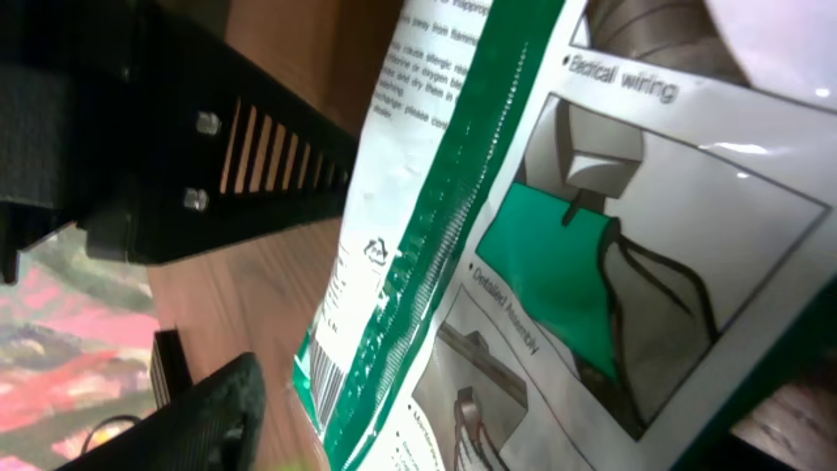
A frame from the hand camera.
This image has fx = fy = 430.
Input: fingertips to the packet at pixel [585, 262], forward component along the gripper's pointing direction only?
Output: 0.2 inches
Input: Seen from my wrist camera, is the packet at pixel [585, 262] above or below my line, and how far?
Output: Up 1.2 inches
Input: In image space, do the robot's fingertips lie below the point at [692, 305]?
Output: Yes
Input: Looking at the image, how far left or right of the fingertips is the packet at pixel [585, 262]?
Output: Right 1.4 inches
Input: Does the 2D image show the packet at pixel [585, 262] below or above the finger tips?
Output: Above
